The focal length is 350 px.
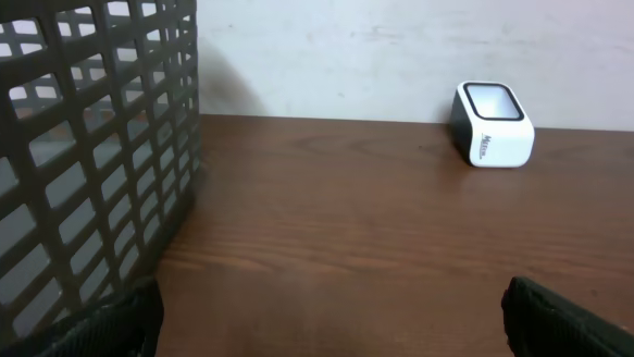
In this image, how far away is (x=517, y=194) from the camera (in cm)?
43.4

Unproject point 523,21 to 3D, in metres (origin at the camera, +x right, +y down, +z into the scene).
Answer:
(0.317, -0.241, 0.521)

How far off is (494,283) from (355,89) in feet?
1.25

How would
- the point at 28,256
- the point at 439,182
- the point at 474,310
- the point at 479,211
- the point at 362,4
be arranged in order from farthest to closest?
the point at 362,4, the point at 439,182, the point at 479,211, the point at 474,310, the point at 28,256

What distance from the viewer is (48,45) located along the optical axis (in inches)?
6.10

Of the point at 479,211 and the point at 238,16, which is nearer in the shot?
the point at 479,211

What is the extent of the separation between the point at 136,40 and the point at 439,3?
17.76 inches

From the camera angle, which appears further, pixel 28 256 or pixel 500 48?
pixel 500 48

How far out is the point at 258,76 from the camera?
58.8cm

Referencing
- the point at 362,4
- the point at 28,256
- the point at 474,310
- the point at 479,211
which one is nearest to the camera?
the point at 28,256

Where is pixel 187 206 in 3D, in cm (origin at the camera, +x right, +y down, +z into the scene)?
(-13.9, 3.0, 38.6)

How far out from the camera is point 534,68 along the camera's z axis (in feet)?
1.83

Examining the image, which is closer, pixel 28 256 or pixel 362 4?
pixel 28 256

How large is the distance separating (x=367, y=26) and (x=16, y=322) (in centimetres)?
52.2

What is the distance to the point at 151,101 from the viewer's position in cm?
25.5

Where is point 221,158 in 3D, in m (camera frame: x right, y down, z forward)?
(-0.132, -0.028, 0.492)

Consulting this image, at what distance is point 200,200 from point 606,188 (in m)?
0.52

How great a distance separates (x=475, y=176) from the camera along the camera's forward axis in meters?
0.47

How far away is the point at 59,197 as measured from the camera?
18.2cm

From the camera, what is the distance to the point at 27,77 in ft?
0.48

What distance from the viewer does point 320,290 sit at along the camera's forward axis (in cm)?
30.4

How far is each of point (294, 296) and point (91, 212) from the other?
16.3 centimetres

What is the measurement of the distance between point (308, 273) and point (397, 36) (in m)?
0.40
